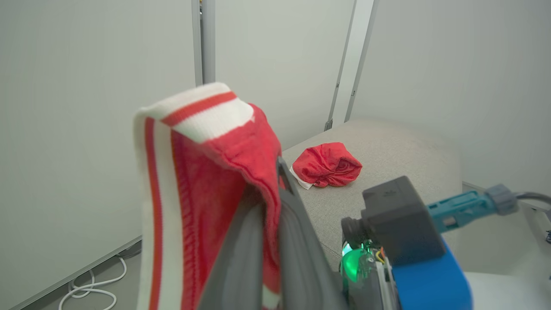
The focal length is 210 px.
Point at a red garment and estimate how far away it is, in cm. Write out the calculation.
Pixel: (326, 166)
Edge pixels: (309, 147), (343, 185)
Apparent size = √((343 - 309)² + (185 - 147)²) = 51 px
Physical size ≈ 12.9 cm
Depth = focal length · physical size / apparent size = 210 · 12.9 / 51 = 53.1 cm
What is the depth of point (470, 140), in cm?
115.7
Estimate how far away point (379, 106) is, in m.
1.36
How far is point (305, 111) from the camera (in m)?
1.25
